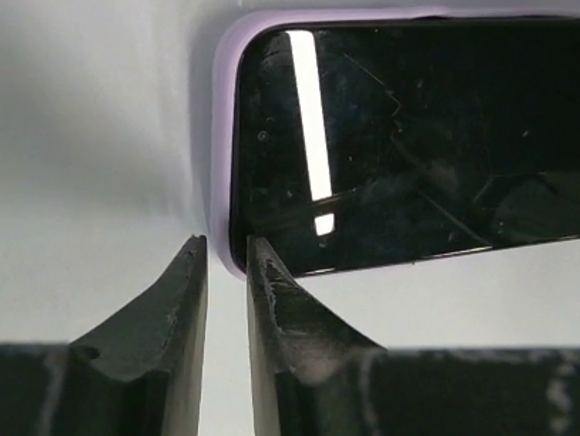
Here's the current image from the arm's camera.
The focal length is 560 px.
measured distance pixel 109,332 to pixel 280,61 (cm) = 8.2
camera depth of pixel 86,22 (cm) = 12.6
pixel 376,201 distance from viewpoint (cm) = 16.2
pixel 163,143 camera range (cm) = 14.4
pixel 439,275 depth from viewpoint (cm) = 19.9
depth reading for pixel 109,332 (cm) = 8.3
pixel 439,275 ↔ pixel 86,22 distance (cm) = 14.1
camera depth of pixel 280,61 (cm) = 13.6
